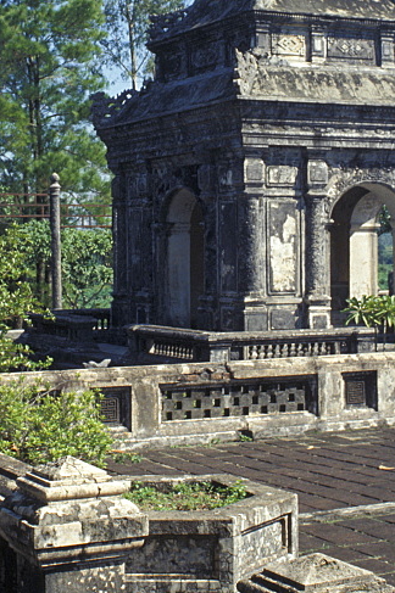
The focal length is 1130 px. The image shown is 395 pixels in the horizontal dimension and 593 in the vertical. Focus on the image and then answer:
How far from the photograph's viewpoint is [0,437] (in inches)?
302

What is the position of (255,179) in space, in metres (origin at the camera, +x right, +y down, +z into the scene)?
(0.95, -1.92, 18.45)

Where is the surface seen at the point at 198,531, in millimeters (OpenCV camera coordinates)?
(-1, 1319, 6516)

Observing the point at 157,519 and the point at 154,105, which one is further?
the point at 154,105

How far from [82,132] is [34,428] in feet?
106

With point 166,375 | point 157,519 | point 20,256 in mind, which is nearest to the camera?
point 157,519

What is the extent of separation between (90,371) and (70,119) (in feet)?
94.4

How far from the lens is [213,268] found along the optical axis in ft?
62.7

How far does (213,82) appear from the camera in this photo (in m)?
19.4

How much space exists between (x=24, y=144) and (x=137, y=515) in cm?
3437

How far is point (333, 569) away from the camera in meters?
3.46

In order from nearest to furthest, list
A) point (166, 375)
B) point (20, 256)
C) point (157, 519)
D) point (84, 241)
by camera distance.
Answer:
1. point (157, 519)
2. point (20, 256)
3. point (166, 375)
4. point (84, 241)

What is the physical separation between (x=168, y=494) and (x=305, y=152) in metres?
12.2

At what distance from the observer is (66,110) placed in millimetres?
38884

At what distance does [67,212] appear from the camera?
3665 cm

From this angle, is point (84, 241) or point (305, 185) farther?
point (84, 241)

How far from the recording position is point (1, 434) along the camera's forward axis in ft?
25.2

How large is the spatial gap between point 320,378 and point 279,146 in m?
6.87

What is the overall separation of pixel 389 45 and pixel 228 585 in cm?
1531

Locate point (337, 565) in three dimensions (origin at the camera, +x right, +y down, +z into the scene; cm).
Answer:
(41, 80, 350)

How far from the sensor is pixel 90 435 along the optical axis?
25.7 feet

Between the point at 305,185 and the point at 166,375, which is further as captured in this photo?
the point at 305,185

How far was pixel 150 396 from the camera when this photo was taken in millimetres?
11662
